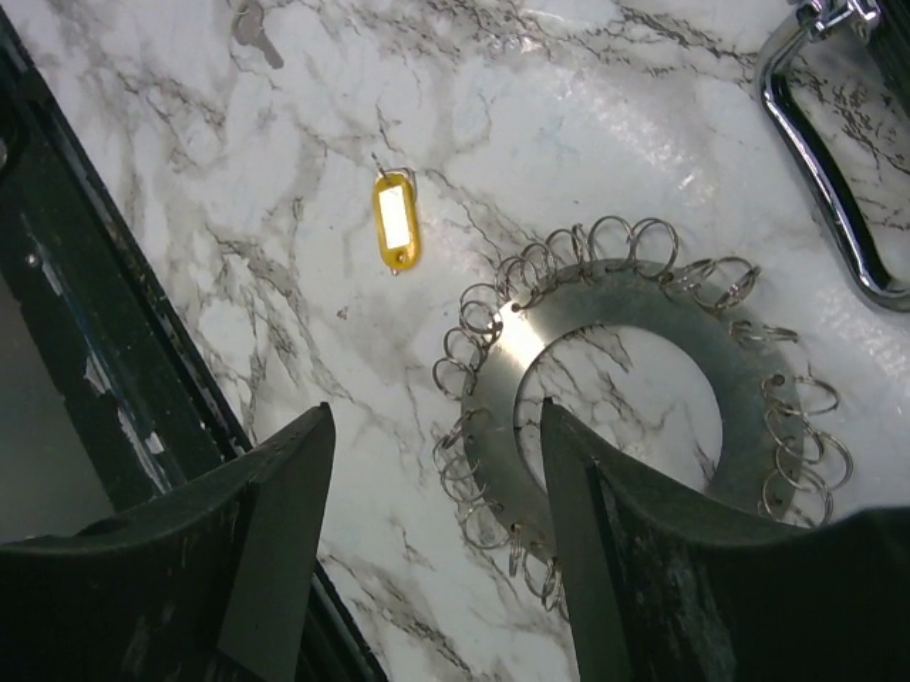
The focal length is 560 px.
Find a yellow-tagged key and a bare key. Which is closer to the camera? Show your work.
Yellow-tagged key: at (393, 192), depth ≈ 28.2 cm
Bare key: at (248, 22), depth ≈ 33.2 cm
Compare the depths: 28.2 < 33.2
Closer to the camera: yellow-tagged key
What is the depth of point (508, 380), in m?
0.257
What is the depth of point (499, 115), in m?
0.256
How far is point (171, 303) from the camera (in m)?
0.377
